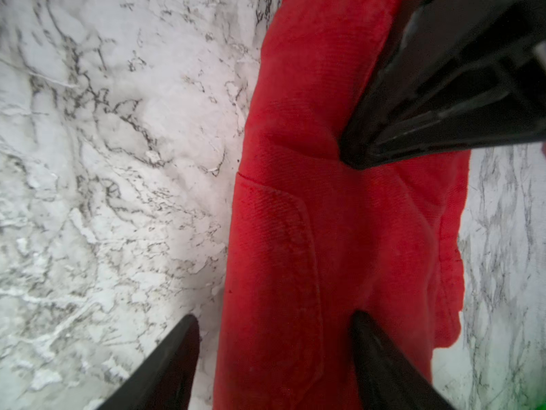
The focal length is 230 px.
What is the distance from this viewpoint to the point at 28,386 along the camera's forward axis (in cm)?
9.9

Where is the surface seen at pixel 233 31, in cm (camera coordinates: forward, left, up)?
(12.4, 2.2, 8.9)

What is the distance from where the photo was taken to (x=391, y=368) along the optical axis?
0.07m

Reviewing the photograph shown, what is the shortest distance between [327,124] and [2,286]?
0.14 meters

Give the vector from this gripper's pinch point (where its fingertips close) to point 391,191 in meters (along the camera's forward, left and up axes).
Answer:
(0.009, -0.054, 0.055)

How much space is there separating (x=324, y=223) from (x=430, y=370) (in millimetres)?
94

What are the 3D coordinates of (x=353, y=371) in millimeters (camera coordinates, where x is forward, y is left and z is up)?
(97, -34, -64)

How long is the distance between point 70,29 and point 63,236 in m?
0.08

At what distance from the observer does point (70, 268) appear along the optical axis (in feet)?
0.33

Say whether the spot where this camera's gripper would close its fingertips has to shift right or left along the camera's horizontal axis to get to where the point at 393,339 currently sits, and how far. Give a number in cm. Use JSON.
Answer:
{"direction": "right", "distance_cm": 5.4}

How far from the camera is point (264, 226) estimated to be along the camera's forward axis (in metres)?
0.09

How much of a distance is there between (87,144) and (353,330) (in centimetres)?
13.6

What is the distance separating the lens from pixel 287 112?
87 mm

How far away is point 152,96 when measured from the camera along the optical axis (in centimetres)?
11.0

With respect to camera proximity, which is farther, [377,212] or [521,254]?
[521,254]

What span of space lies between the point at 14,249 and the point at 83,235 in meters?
0.02

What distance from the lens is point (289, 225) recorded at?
8.7 centimetres

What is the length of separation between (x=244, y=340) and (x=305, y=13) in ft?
0.38

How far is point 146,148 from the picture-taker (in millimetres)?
110

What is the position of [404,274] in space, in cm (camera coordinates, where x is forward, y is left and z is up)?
(10.7, -6.2, -3.0)

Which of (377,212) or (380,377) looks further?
(377,212)

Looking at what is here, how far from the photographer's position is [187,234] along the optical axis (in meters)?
0.12

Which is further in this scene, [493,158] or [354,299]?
[493,158]

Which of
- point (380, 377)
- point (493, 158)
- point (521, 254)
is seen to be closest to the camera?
point (380, 377)

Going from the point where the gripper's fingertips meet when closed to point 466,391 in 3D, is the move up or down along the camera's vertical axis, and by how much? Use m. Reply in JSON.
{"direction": "down", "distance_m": 0.152}

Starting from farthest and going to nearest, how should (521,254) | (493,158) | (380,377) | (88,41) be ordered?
1. (521,254)
2. (493,158)
3. (88,41)
4. (380,377)

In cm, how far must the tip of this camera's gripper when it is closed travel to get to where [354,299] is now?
3.5
